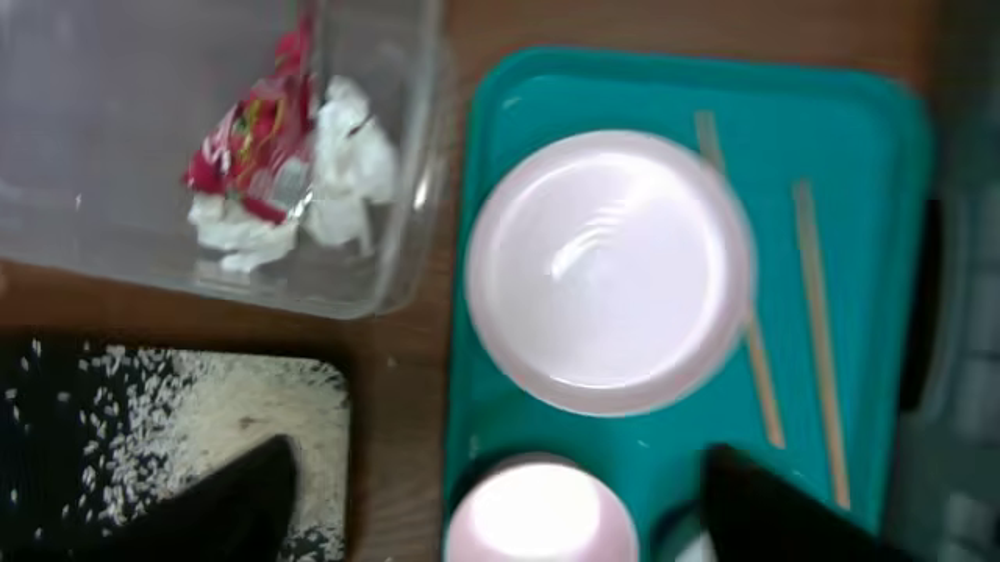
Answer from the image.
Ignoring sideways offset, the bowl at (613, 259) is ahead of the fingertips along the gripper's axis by 24.7 cm.
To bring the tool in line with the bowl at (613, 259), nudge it right.
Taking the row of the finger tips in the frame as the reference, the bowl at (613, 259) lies above it.
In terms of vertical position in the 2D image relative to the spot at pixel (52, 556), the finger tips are further up.
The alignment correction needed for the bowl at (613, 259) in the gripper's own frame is 7.6 cm to the right and 6.6 cm down.
